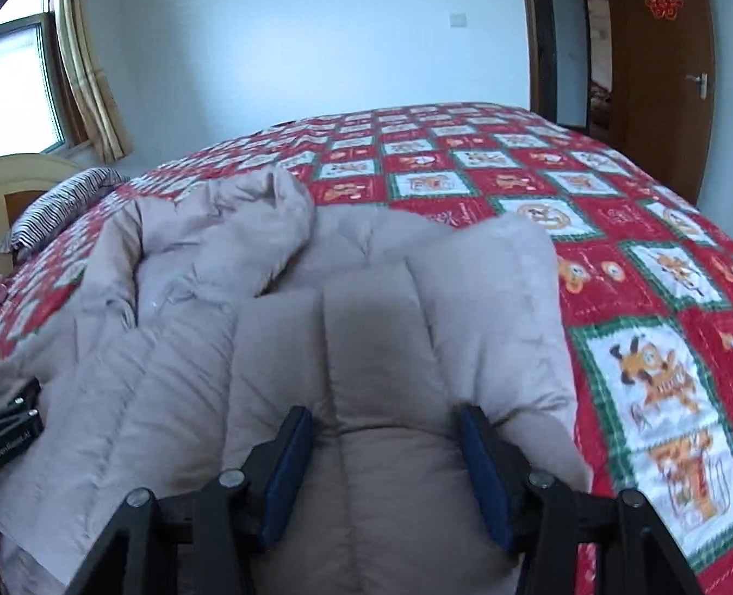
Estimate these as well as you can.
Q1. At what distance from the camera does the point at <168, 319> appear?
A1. 7.2 in

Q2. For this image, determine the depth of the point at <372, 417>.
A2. 4.0 in

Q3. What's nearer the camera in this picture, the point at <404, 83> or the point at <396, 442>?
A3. the point at <396, 442>

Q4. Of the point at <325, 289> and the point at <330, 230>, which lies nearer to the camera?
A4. the point at <325, 289>

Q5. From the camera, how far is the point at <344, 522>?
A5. 3.1 in

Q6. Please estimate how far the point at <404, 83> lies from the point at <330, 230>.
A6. 74.6 in

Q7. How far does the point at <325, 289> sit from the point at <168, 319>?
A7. 4.4 in

